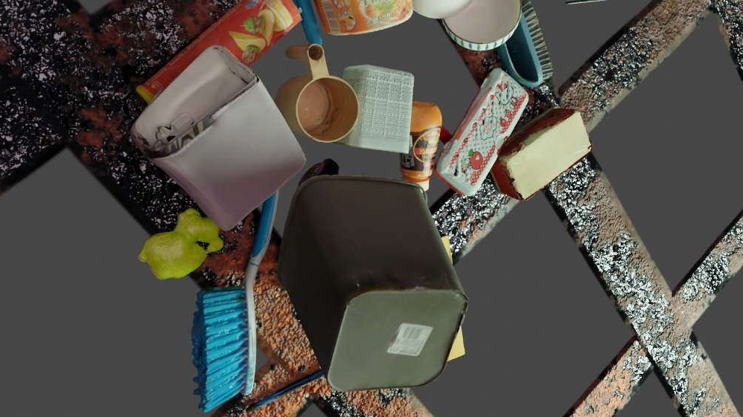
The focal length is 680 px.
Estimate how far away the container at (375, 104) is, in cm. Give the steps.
Edges: (377, 66), (377, 150)
Actual span across the line of sight ~ 11.7 cm
Span in the image = 150 - 66 = 84 px
Depth = focal length * actual span / span in the image = 680 * 11.7 / 84 = 94.7 cm
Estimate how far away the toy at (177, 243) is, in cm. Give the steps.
Edges: (152, 273), (216, 224)
Actual span across the line of sight ~ 10.2 cm
Span in the image = sqrt((216 - 152)**2 + (273 - 224)**2) = 81 px
Depth = focal length * actual span / span in the image = 680 * 10.2 / 81 = 85.6 cm
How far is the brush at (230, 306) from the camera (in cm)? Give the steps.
Edges: (267, 198), (242, 394)
Actual span across the line of sight ~ 26.3 cm
Span in the image = sqrt((267 - 242)**2 + (394 - 198)**2) = 198 px
Depth = focal length * actual span / span in the image = 680 * 26.3 / 198 = 90.3 cm
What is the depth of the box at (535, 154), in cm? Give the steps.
Edges: (496, 185), (583, 121)
Actual span across the line of sight ~ 17.5 cm
Span in the image = sqrt((583 - 496)**2 + (185 - 121)**2) = 108 px
Depth = focal length * actual span / span in the image = 680 * 17.5 / 108 = 110.2 cm
